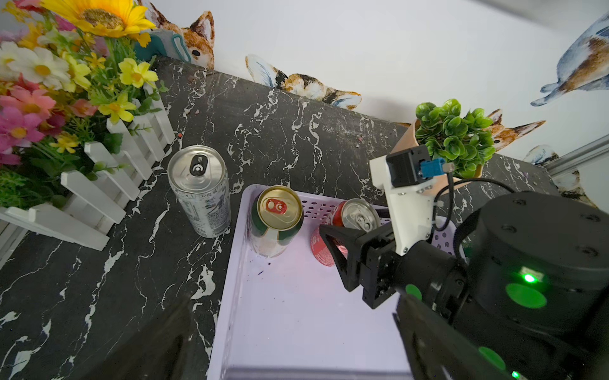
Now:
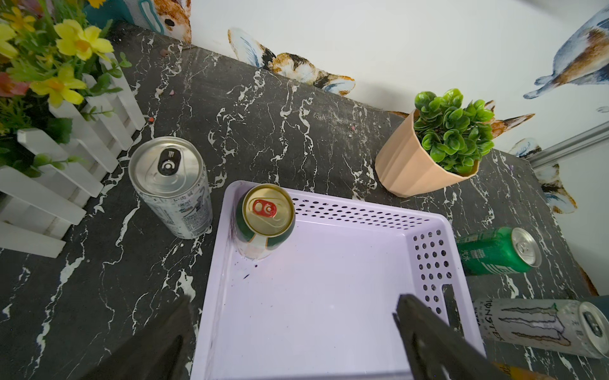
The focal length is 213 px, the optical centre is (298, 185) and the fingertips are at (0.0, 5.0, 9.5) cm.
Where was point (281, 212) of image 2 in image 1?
[291, 210]
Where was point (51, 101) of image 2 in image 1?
[111, 120]
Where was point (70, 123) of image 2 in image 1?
[121, 137]
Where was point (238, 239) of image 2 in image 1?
[253, 235]
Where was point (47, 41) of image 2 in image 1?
[112, 75]
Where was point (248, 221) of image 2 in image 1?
[262, 217]
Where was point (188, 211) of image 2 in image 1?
[212, 207]
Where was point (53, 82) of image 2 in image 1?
[113, 105]
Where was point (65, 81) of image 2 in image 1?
[121, 104]
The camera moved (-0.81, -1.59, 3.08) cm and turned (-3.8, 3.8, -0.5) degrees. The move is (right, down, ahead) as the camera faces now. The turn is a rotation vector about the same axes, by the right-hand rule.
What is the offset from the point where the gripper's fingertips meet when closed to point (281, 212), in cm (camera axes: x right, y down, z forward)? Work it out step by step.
In image 1: (291, 210)
Lens distortion: small
Corrected for the turn = (291, 210) rotated by (3.8, -3.8, 0.5) degrees = (277, 196)
Disparity in y = 196 − 212 = -16 px
Pixels from centre = 196 − 185 = 11 px
Depth = (focal length × move down − pixels from centre × move ahead) / disparity = (213 × (-1.59) − 11 × 3.08) / (-16) = (-338.67 − 33.88) / (-16) = -372.55 / (-16) = 23.3 cm
Right of the camera ≈ -1.8 cm
Down from the camera ≈ 2.8 cm
From the fingertips = (right, down, depth) − fingertips = (-1.8, 2.8, 23.3) − (0.0, 5.0, 9.5) = (-1.8, -2.2, 13.8) cm
Between the fingers? no
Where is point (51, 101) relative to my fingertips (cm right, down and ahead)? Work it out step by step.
In image 1: (111, 120)
Lens distortion: small
Corrected for the turn = (111, 120) rotated by (3.8, -3.8, 0.5) degrees = (80, 98)
Disparity in x = 80 − 51 = 29 px
Pixels from centre = 80 − 298 = -218 px
Depth = (focal length × move right − pixels from centre × move ahead) / disparity = (213 × (-0.81) − (-218) × 3.08) / 29 = (-172.53 − (-671.44)) / 29 = 498.91 / 29 = 17.2 cm
Right of the camera ≈ -20.0 cm
Down from the camera ≈ -6.4 cm
From the fingertips = (right, down, depth) − fingertips = (-20.0, -6.4, 17.2) − (0.0, 5.0, 9.5) = (-20.0, -11.4, 7.7) cm
Between the fingers? no
